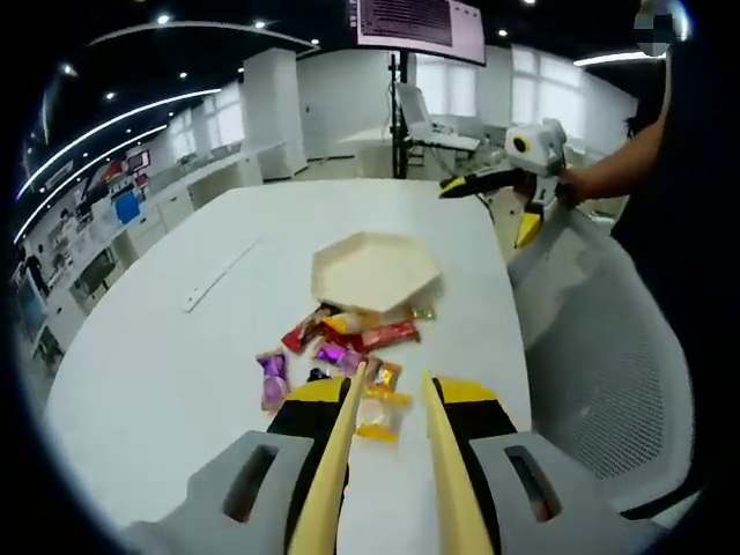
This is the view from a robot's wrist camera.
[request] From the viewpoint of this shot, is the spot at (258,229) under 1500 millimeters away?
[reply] Yes.
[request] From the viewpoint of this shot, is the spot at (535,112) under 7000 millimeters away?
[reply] Yes.
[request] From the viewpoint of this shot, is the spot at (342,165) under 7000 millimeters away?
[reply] Yes.
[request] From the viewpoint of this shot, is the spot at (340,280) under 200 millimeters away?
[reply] No.
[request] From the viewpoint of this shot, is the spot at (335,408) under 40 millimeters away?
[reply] No.
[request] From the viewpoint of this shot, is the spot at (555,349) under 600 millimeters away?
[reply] Yes.
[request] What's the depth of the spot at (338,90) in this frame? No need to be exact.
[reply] 3668 millimeters.
